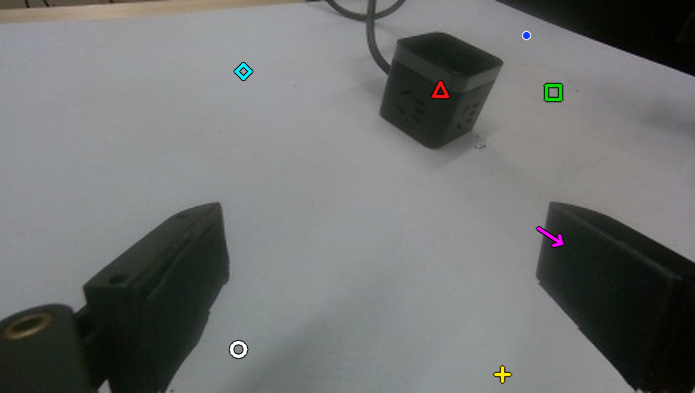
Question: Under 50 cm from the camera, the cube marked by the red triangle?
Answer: yes

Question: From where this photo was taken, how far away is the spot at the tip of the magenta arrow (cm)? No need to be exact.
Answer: about 9 cm

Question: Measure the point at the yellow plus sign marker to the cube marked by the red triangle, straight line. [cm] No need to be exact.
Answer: about 16 cm

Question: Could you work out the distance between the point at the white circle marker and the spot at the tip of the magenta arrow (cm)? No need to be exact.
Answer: about 12 cm

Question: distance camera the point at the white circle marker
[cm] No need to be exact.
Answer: about 14 cm

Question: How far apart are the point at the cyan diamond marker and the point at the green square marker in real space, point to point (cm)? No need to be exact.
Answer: about 31 cm

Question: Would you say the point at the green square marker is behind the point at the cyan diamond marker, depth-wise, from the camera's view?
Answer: yes

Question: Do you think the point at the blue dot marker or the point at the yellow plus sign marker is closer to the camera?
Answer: the point at the yellow plus sign marker

